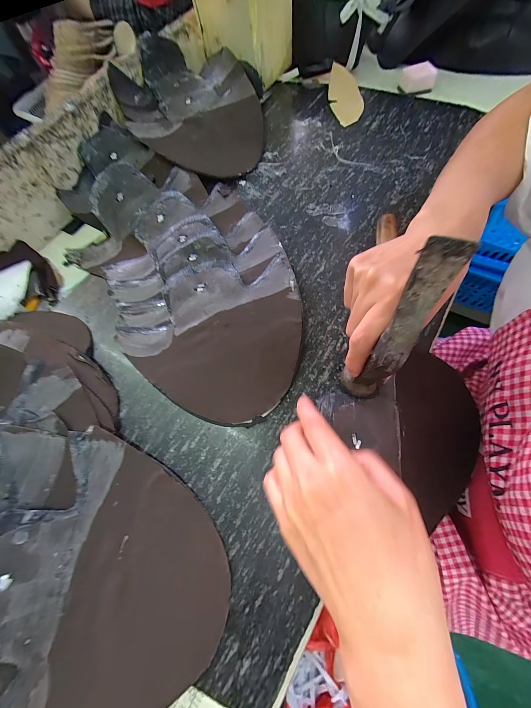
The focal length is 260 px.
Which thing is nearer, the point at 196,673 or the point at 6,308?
the point at 196,673

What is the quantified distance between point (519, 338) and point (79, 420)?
1.308 ft

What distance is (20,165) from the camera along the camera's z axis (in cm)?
32.0

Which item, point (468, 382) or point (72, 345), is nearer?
point (72, 345)

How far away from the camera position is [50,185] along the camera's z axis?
13.98 inches

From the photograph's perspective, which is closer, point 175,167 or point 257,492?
point 257,492

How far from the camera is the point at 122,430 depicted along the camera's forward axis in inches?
9.82

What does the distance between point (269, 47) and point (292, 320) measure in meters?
0.464

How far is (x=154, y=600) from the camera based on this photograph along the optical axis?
0.617 ft

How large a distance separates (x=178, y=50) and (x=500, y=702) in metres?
1.600

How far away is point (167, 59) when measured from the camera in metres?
0.391

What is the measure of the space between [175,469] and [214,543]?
6.8cm

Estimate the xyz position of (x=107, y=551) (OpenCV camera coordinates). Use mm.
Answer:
(-120, 151, 196)

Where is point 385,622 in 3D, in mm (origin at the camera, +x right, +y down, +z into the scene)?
(54, 120, 115)

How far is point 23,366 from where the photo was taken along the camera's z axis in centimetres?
23.5

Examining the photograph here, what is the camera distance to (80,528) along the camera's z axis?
198mm

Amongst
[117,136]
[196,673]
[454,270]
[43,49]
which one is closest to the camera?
[454,270]

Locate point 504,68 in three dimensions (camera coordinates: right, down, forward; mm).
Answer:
(382, -456, 411)

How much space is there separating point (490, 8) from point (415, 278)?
0.561m

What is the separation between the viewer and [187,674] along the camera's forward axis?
17.5 cm

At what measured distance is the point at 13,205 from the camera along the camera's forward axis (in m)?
0.333

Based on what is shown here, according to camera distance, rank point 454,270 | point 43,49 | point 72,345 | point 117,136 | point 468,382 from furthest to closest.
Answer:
1. point 43,49
2. point 117,136
3. point 468,382
4. point 72,345
5. point 454,270

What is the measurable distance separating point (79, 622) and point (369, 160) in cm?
56.1
